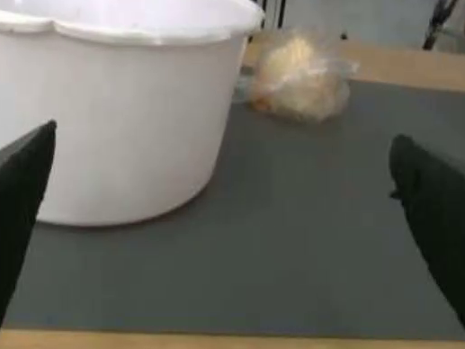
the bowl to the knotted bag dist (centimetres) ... 25.2
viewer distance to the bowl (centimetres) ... 20.8
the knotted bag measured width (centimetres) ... 9.4
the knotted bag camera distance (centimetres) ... 41.0
